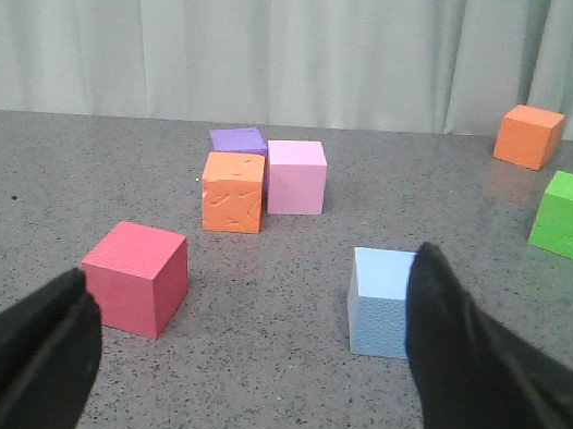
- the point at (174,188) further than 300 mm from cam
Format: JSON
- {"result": true}
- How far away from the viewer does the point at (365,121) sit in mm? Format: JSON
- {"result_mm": 794}
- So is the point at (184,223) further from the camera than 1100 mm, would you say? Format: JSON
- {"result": false}
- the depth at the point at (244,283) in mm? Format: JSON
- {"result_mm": 486}
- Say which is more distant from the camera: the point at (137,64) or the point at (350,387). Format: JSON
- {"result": "point at (137,64)"}
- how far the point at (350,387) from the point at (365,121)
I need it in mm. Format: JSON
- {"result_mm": 482}
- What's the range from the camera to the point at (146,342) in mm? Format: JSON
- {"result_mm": 420}
